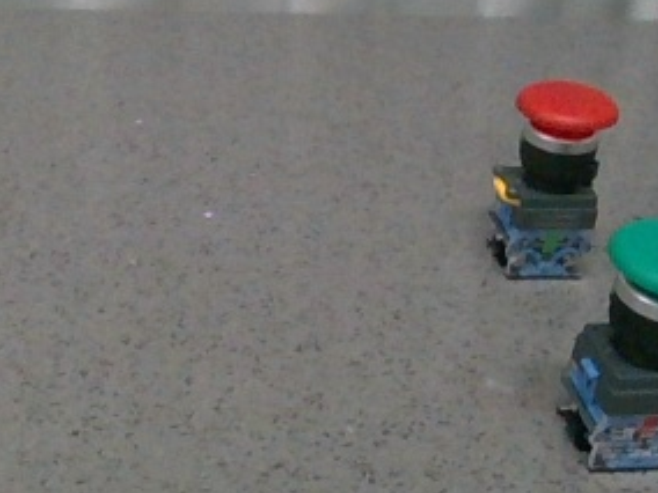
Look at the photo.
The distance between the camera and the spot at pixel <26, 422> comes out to 307 mm.
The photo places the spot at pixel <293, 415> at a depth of 325 mm.
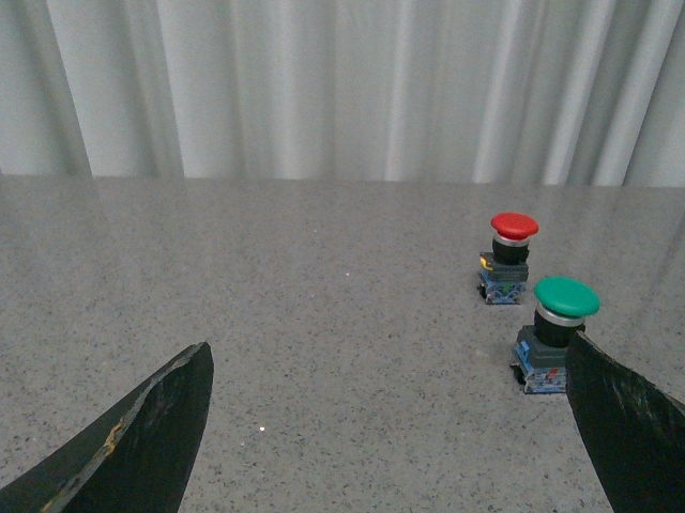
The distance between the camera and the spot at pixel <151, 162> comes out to 726 mm.
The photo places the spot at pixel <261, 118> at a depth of 672 mm.
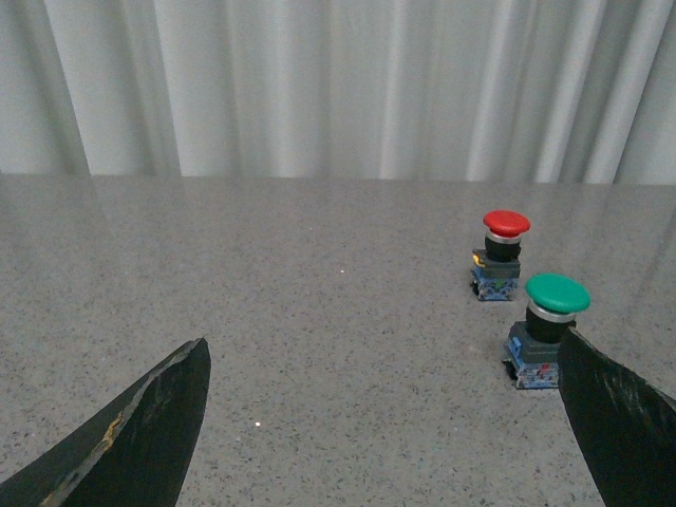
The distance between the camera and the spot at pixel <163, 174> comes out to 732 mm.
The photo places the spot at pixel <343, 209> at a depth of 578 mm.
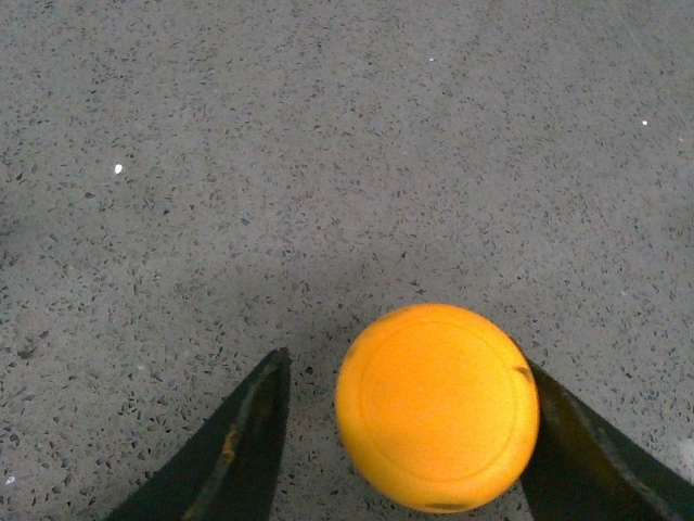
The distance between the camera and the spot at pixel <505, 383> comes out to 80 mm.
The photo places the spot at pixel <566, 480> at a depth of 73 mm.
